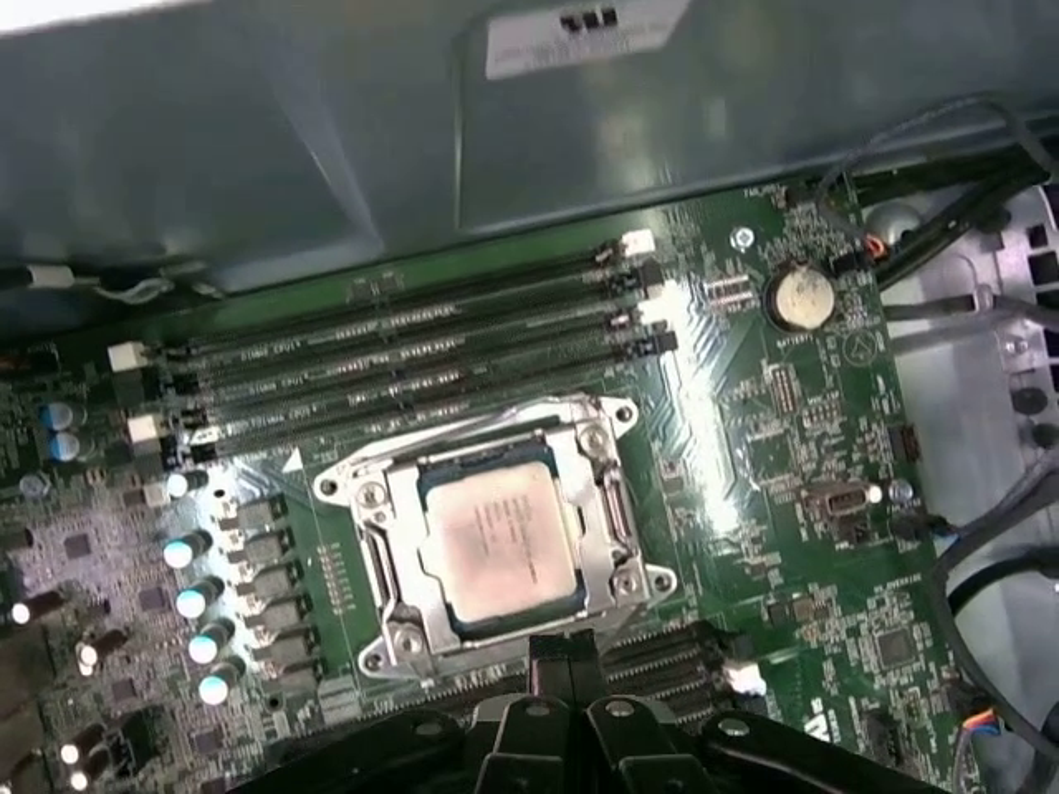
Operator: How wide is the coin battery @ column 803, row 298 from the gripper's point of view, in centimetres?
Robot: Looks like 2 cm.
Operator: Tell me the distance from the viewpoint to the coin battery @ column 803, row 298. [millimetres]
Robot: Its depth is about 211 mm.
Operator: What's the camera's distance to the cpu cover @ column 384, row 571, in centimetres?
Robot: Roughly 20 cm from the viewpoint.
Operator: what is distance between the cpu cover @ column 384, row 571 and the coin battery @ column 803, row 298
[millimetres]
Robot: That's roughly 157 mm.
